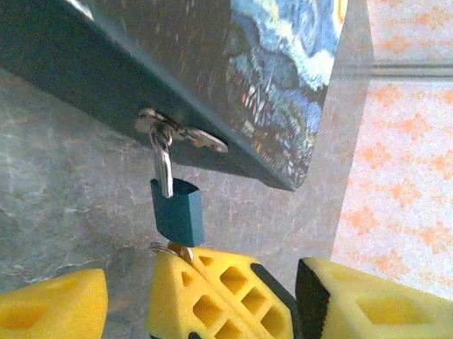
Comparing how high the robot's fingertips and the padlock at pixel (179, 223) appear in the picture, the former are lower.
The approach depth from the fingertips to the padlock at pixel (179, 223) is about 0.042 m.
